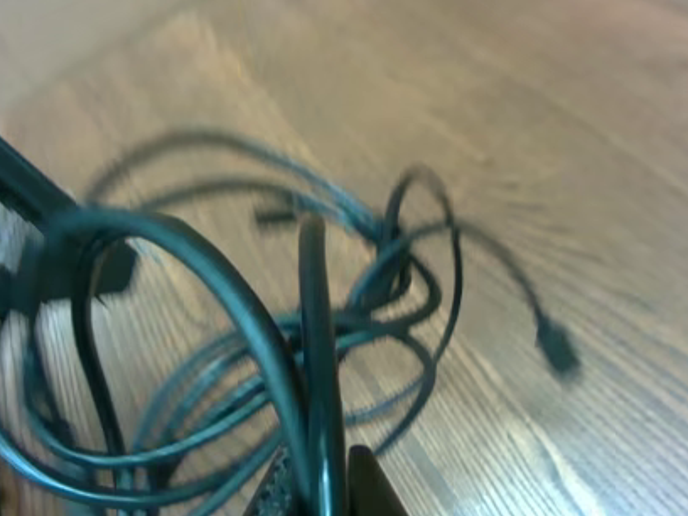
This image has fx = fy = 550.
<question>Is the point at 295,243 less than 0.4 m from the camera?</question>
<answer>No</answer>
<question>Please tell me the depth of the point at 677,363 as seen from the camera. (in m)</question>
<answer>Looks like 0.362 m.</answer>
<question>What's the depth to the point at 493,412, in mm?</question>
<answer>371 mm from the camera.</answer>
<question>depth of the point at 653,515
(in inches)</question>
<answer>Its depth is about 12.6 in.</answer>
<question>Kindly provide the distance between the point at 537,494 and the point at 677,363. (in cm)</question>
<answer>Estimated: 13.0 cm.</answer>
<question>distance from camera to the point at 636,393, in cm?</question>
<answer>Approximately 35.8 cm.</answer>
